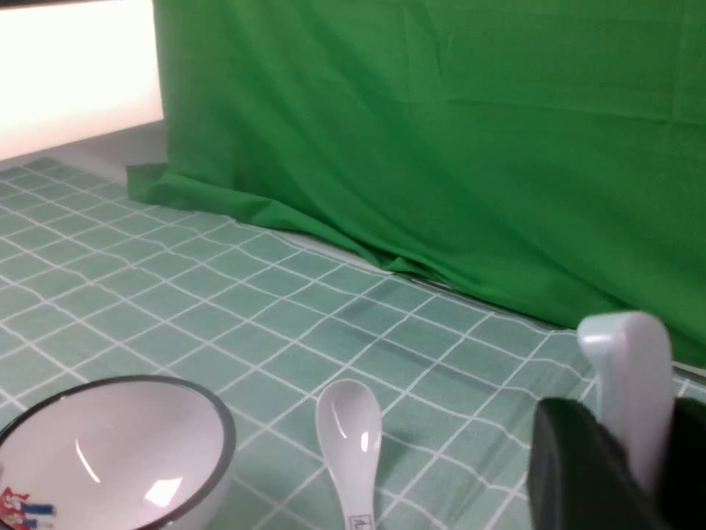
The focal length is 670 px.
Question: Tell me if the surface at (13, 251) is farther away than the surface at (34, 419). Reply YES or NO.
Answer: YES

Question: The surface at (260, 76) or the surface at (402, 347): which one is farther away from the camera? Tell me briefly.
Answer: The surface at (260, 76) is the more distant one.

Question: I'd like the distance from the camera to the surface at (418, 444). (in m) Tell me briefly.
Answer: It's roughly 0.382 metres from the lens.

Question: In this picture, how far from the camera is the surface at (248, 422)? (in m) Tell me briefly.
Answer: The surface at (248, 422) sits about 0.404 metres away.

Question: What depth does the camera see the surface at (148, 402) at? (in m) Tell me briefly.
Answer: Close to 0.353 metres.

